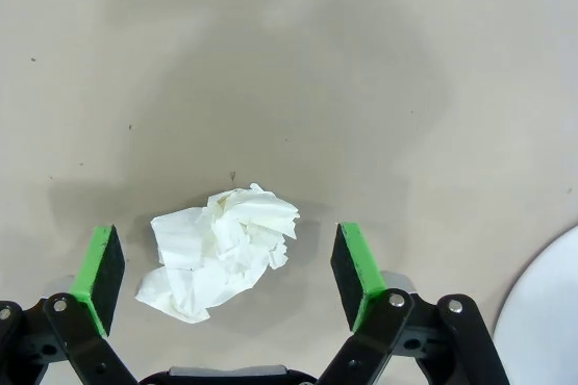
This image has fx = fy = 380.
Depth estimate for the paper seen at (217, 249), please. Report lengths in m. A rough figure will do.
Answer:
~0.12 metres
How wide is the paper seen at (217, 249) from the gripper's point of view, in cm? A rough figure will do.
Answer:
~4 centimetres
